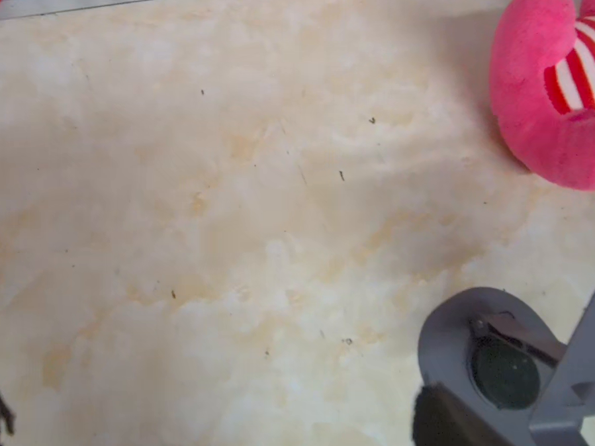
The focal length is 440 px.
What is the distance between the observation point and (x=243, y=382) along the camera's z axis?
0.250m

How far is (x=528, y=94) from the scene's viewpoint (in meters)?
0.292

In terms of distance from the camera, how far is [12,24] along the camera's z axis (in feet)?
0.929

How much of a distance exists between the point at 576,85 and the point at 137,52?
0.273 metres

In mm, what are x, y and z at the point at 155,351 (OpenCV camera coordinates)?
(-78, 65, 244)

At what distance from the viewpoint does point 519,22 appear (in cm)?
27.3

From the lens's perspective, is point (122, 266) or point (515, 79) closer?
point (122, 266)

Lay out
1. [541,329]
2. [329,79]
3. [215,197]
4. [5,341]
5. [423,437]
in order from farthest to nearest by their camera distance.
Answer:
[329,79] > [541,329] > [215,197] > [5,341] > [423,437]

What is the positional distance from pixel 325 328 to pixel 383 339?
0.033 metres

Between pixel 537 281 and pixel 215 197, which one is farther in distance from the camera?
pixel 537 281

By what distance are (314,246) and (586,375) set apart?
0.131 m

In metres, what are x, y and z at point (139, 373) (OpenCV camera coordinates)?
(-0.086, 0.075, 0.238)

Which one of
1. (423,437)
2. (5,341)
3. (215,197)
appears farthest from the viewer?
(215,197)

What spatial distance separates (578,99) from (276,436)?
242mm

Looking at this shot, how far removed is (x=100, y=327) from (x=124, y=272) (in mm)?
30

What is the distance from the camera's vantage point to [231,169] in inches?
11.28

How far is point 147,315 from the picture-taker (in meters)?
0.248

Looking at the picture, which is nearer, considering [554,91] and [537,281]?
[554,91]

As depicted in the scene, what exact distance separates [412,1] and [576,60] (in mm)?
132

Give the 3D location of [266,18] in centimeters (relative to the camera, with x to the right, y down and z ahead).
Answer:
(-2.4, -14.8, 33.3)

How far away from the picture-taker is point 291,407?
0.253 metres

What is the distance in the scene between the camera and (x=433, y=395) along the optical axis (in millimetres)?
101

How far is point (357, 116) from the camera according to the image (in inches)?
12.60
